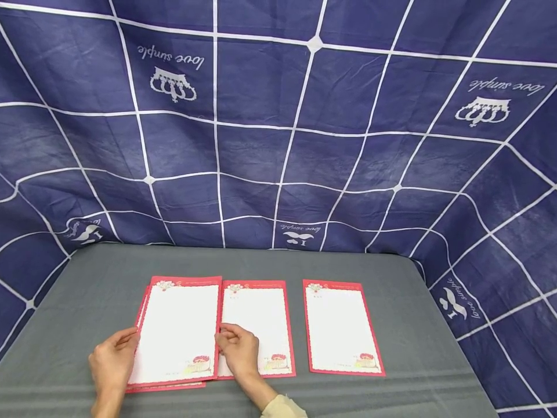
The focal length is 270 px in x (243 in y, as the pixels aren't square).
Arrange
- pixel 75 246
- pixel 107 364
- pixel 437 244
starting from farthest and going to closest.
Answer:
1. pixel 437 244
2. pixel 75 246
3. pixel 107 364

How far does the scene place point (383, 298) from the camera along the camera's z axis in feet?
2.410

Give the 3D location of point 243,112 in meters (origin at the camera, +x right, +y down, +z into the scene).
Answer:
(-0.066, -0.200, 0.498)

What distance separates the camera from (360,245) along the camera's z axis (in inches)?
33.54

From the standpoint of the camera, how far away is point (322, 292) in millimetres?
728

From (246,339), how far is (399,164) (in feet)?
1.784

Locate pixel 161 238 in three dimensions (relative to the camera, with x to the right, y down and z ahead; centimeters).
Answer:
(-36.4, 10.2, 82.5)

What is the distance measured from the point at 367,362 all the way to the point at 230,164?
1.909ft

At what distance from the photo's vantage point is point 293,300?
701 millimetres

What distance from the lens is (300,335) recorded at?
0.627m

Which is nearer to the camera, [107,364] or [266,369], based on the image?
[107,364]

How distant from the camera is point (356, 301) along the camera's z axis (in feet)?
2.364

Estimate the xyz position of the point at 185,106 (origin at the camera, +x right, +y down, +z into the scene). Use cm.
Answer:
(-17.2, -21.2, 49.3)

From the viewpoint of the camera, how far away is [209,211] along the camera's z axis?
2.275 feet

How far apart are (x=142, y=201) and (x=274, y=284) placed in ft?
1.359

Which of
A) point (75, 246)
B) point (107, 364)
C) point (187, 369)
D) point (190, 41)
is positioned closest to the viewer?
point (190, 41)

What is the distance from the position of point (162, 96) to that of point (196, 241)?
44.8cm

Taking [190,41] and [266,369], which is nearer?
[190,41]

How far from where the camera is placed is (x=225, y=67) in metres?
0.439

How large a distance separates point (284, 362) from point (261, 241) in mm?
366

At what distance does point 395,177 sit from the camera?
0.647 metres

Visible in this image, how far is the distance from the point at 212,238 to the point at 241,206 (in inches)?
6.04
